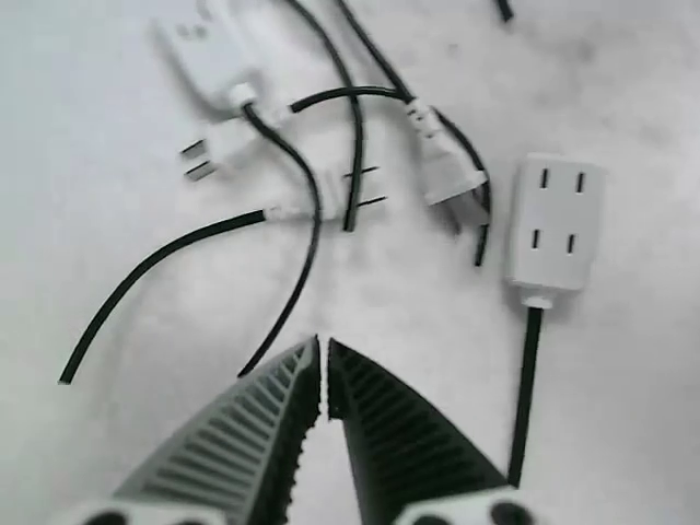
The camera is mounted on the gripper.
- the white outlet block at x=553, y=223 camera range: 18.3 centimetres
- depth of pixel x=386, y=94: 18.1 centimetres
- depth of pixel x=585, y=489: 19.5 centimetres
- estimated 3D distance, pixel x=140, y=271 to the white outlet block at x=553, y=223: 16.5 centimetres
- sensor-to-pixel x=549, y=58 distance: 17.5 centimetres
